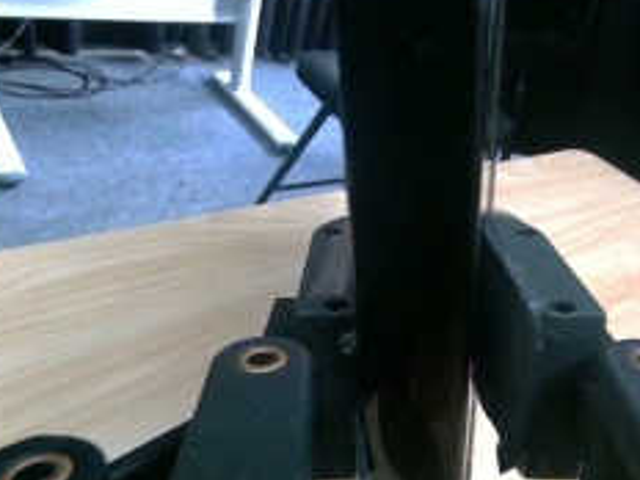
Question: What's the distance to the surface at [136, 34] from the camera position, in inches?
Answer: 79.9 in.

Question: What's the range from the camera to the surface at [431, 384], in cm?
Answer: 7.9 cm.

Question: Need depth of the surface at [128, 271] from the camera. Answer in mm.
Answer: 368 mm.

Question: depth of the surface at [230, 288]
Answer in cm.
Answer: 37.3 cm.

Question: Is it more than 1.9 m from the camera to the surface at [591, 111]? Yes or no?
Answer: No.

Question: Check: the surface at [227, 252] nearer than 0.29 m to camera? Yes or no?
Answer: No.

